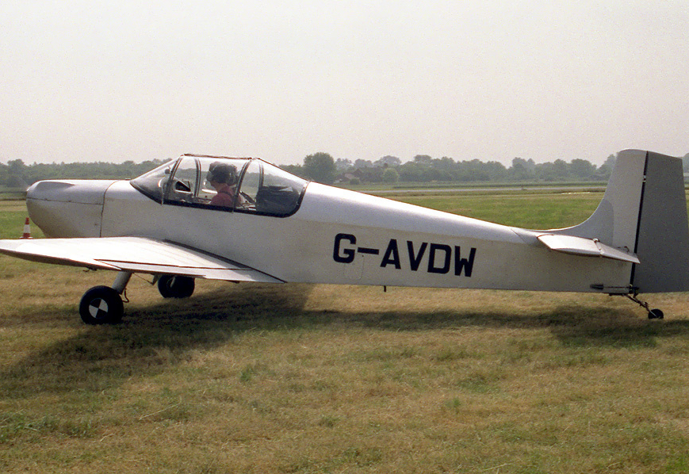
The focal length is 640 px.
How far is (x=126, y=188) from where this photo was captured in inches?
335

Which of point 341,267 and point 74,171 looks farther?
point 74,171

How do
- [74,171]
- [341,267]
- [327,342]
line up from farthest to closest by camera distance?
[74,171] > [341,267] > [327,342]

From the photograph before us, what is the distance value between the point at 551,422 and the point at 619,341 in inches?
97.0

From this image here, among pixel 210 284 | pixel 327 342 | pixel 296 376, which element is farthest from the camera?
pixel 210 284

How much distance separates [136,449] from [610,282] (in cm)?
539

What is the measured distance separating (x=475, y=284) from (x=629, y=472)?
3898 mm

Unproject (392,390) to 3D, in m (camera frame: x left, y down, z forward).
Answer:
(-0.36, 1.18, 4.93)

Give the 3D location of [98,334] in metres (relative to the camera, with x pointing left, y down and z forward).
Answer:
(2.62, 1.03, 6.81)

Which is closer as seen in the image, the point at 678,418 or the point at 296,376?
the point at 678,418

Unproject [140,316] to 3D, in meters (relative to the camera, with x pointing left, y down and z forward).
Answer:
(2.48, 0.97, 7.80)

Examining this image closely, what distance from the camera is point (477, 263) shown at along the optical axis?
7.39 meters

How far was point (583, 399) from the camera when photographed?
4.71 m

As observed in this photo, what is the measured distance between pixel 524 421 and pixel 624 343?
2.46 meters

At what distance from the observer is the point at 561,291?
7.24 m

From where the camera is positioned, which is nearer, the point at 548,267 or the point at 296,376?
the point at 296,376

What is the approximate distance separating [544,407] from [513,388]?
0.43 meters

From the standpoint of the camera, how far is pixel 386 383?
507 cm

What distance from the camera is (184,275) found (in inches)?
265

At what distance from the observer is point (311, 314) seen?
7886 millimetres

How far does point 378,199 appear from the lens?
803cm

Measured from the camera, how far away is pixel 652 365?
5.49 meters

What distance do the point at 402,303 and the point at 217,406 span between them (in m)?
4.21
